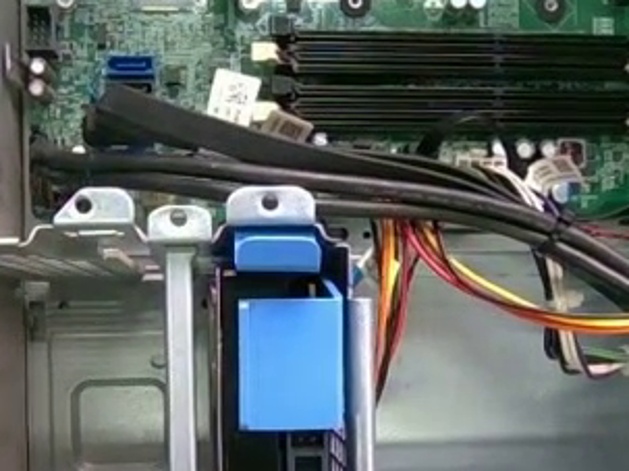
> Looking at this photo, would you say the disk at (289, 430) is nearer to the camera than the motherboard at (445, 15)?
Yes
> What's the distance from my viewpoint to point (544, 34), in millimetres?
324 mm
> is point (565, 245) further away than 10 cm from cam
Yes
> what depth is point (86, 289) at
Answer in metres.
0.305 m
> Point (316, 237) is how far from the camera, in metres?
0.166 m
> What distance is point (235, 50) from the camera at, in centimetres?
31.0 cm
